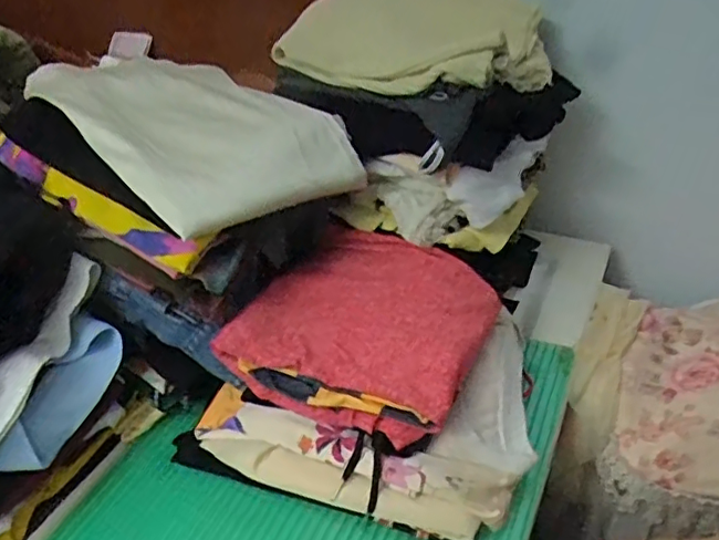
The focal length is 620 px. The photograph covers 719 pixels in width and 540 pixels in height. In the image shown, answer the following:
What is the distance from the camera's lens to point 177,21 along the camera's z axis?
0.991 m

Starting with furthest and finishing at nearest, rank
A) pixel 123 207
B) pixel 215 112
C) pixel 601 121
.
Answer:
1. pixel 601 121
2. pixel 215 112
3. pixel 123 207

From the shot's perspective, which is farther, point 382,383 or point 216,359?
point 216,359

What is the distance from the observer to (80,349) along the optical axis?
0.604 meters

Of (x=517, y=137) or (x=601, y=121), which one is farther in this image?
(x=601, y=121)

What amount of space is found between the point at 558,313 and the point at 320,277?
363 mm

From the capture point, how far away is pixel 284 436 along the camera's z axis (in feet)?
1.992

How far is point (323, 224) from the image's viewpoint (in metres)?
0.728

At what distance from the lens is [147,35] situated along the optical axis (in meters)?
0.985

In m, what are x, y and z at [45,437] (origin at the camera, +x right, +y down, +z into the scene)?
(-0.285, 0.152, 0.568)

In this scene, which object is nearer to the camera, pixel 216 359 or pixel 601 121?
pixel 216 359

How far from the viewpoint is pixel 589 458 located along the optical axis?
694 millimetres

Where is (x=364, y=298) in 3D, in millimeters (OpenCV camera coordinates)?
(5, 30, 662)

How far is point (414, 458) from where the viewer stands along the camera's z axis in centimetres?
56.9

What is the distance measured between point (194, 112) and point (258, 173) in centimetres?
9.7

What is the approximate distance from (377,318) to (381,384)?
0.087 meters

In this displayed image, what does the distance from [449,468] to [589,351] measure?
0.845ft

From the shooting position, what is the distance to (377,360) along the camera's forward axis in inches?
23.17

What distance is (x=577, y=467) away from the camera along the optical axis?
70.9 cm

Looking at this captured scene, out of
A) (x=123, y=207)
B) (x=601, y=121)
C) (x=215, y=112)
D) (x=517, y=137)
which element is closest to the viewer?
(x=123, y=207)

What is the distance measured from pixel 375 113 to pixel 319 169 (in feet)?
0.337

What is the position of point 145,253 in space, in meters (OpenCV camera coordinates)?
(-0.191, -0.014, 0.556)

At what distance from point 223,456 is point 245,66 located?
2.028 feet
